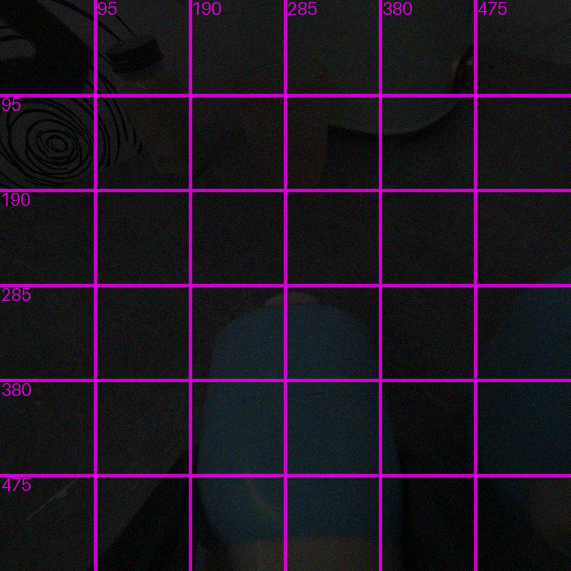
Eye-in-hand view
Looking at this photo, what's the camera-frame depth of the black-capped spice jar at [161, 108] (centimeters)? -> 27.8cm
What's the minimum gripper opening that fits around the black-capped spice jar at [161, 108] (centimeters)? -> 5.4cm
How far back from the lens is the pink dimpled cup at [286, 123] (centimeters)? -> 22.7cm
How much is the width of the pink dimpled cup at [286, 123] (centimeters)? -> 6.5cm
